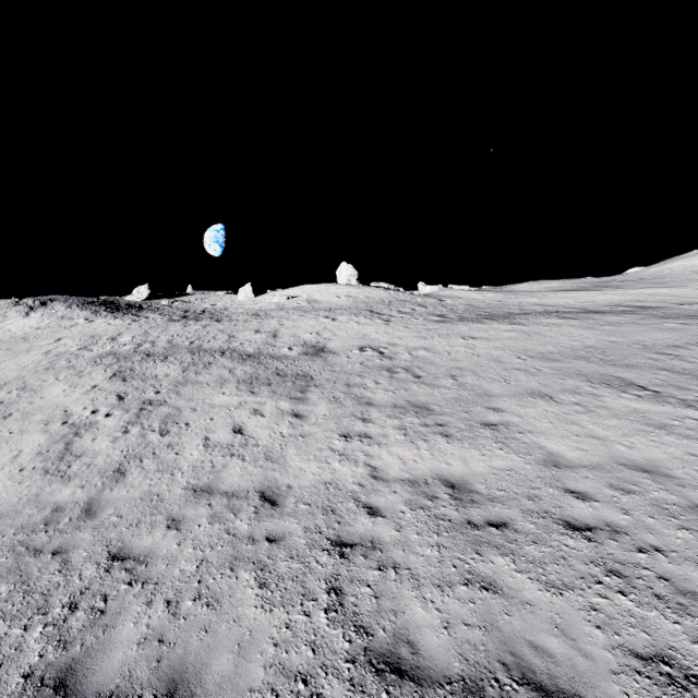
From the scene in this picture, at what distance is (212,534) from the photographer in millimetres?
6770

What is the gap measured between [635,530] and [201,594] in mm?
7199

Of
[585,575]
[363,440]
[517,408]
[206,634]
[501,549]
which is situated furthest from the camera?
[517,408]

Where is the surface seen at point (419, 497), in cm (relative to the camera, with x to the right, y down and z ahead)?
(148, 313, 734)

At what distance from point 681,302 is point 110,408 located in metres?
36.3

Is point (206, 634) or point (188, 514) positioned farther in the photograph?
point (188, 514)

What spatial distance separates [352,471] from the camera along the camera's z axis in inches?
337

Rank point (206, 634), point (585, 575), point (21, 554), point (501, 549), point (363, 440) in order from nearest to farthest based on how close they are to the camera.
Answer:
point (206, 634) → point (585, 575) → point (501, 549) → point (21, 554) → point (363, 440)

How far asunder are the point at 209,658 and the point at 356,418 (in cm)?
737

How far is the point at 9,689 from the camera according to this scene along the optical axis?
427 cm

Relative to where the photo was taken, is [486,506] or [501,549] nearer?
[501,549]

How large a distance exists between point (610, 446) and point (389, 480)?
18.0ft

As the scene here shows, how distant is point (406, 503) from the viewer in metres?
7.21

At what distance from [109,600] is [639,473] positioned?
10203mm

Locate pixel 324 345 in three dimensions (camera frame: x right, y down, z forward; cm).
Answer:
(-149, -23, 2119)

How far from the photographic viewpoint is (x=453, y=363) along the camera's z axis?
15.6m

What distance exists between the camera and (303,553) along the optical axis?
20.0 ft

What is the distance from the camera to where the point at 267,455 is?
31.7 feet

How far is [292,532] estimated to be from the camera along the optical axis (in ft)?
21.8

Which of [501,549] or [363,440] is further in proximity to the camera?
[363,440]

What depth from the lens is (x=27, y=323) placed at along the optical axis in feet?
115

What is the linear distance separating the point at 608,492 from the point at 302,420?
26.7 ft

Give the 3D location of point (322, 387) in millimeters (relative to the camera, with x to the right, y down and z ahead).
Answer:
(-1093, 1584, 14281)
